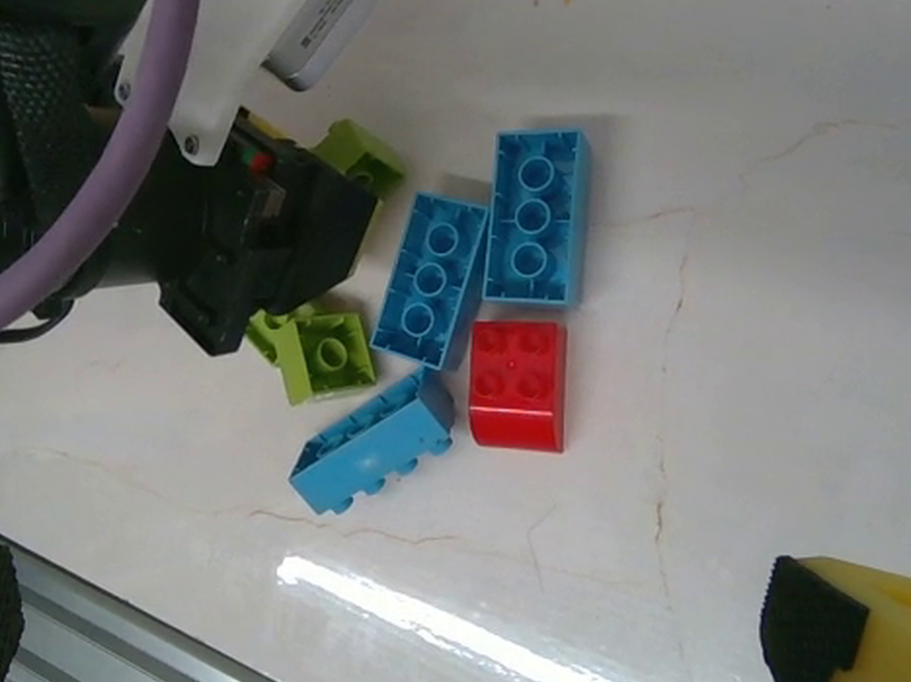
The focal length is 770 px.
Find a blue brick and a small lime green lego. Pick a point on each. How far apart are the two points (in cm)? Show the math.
Blue brick: at (537, 232), depth ≈ 27.6 cm
Small lime green lego: at (352, 149), depth ≈ 30.7 cm
Gap in the image plane ≈ 7.7 cm
Depth gap = 30.7 - 27.6 = 3.1 cm
Straight-line distance = sqrt(gap in the image plane^2 + depth gap^2) = sqrt(7.7^2 + 3.1^2) = 8.3 cm
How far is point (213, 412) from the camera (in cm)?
35.7
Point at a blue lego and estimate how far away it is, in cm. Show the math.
Position in the image: (377, 443)
Edge pixels: (298, 492), (452, 398)
Size in pixels = sqrt((452 - 298)^2 + (492 - 398)^2) = 180 px
True size ≈ 6.9 cm
Depth = focal length * true size / size in pixels = 770 * 6.9 / 180 = 29.5 cm
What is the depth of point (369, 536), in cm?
31.6
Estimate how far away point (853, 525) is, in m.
0.244
